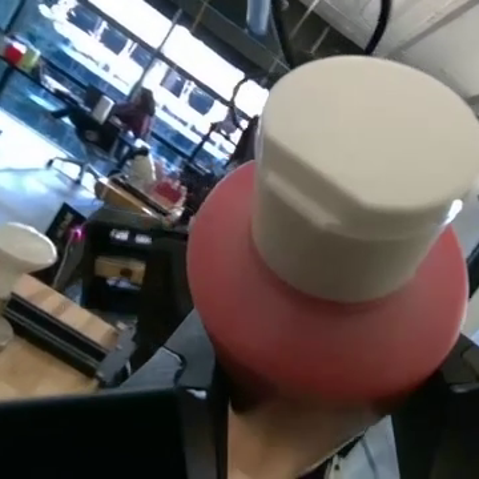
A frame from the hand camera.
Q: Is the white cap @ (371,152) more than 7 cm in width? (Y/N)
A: N.
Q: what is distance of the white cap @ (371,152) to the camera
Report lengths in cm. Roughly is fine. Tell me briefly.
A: 6 cm or so.
